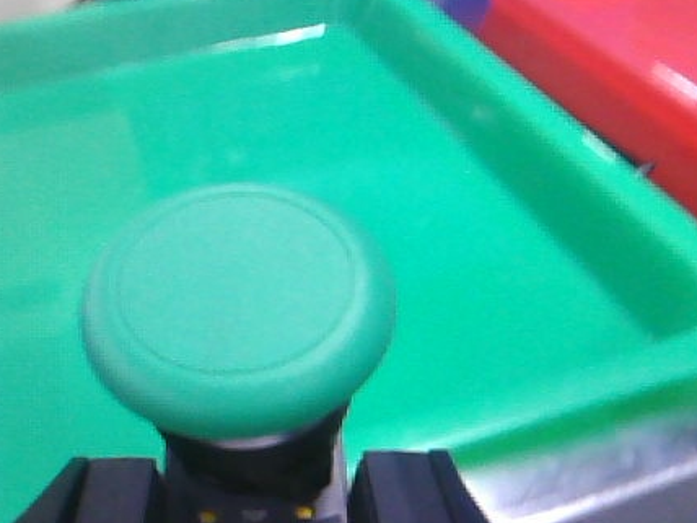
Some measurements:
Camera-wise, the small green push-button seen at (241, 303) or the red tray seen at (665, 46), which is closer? small green push-button
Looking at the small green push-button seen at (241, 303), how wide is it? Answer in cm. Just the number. 4
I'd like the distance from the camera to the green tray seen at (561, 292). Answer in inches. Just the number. 11
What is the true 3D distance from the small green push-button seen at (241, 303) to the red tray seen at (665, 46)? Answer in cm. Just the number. 41
